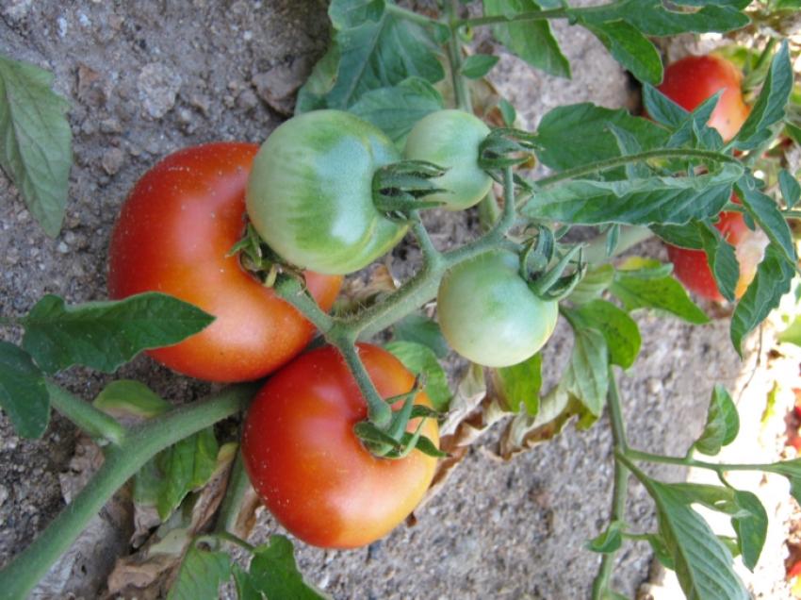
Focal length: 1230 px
The z-distance from the camera to the green leaf at (635, 199) is 34.9 cm.
Of the small stone at (157, 89) and the ripe red tomato at (201, 265), the shallower in depth is the ripe red tomato.
The straight-line distance between the green leaf at (635, 199) and the tomato calyx at (399, 427) is 10.2 cm.
